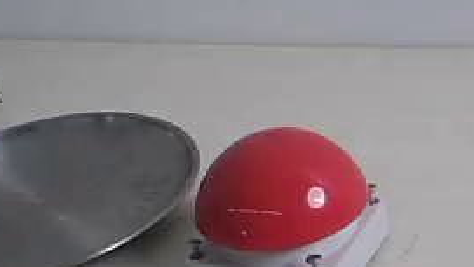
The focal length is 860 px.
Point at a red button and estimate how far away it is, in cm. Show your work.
Position in the image: (286, 189)
Edges: (197, 216), (355, 163)
Span in the image = √((355 − 197)² + (216 − 163)²) = 167 px
True span ≈ 8.7 cm
Depth = focal length × true span / span in the image = 860 × 8.7 / 167 = 44.8 cm
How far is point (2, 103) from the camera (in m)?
0.73
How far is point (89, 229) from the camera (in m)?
0.54
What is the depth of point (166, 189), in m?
0.56
